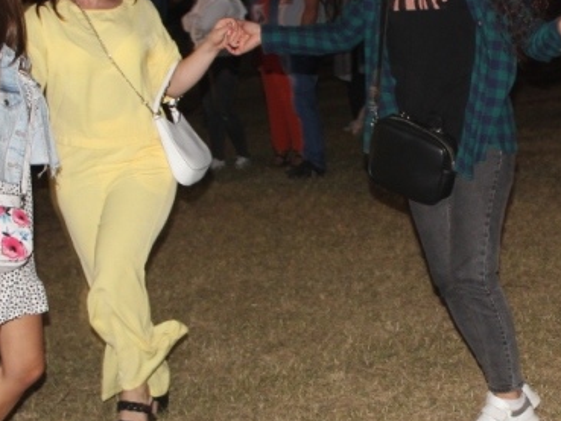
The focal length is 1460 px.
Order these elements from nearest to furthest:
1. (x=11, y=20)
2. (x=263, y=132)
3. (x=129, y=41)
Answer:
(x=11, y=20) → (x=129, y=41) → (x=263, y=132)

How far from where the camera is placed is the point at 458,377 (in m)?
6.59

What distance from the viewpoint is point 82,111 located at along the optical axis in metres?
5.84

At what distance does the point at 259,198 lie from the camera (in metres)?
12.1

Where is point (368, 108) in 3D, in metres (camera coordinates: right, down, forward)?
(0.33, -0.38, 5.49)

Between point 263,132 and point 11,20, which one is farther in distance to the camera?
point 263,132

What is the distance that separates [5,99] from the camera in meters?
4.90

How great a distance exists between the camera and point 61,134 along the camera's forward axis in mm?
5906

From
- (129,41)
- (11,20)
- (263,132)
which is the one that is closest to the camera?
(11,20)

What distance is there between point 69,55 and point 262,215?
5.59m

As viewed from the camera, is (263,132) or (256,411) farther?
(263,132)

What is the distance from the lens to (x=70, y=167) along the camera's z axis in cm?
594

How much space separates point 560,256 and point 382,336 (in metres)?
1.99

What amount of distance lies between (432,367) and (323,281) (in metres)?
2.09

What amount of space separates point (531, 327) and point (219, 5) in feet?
19.8

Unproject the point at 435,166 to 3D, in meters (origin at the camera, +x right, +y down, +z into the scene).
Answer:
(0.54, -0.16, 5.10)

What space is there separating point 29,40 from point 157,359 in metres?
1.37

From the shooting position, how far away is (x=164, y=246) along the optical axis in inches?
402

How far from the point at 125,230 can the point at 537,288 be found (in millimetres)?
3106

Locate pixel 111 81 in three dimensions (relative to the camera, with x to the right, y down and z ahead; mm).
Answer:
(-640, -493, 5815)

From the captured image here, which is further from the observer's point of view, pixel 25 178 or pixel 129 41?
pixel 129 41

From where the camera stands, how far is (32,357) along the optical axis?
5019 millimetres

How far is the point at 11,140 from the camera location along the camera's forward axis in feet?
16.1
